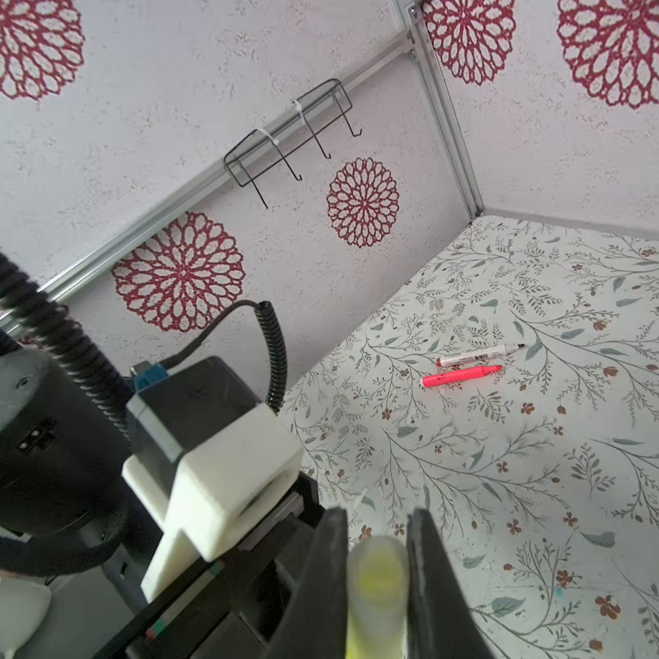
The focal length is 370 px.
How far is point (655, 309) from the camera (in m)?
0.474
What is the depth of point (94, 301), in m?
0.603
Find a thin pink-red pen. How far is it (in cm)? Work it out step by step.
Location: (462, 377)
Opposite edges: (422, 383), (501, 367)
Span in the image = √((501 - 422)² + (383 - 367)²) = 81 px
True span ≈ 11.9 cm
Depth = focal length × true span / span in the image = 370 × 11.9 / 81 = 54.4 cm
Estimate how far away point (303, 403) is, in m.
0.686
